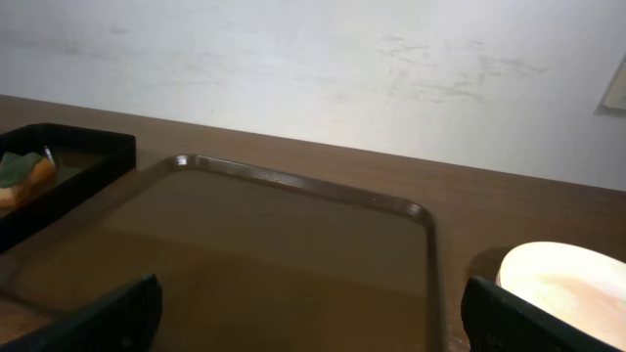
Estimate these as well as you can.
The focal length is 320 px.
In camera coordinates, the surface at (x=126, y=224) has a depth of 36.9 cm.
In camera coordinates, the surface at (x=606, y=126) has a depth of 50.7 cm.
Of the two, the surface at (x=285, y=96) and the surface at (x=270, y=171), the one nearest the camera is the surface at (x=270, y=171).
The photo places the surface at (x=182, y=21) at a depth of 57.5 cm.
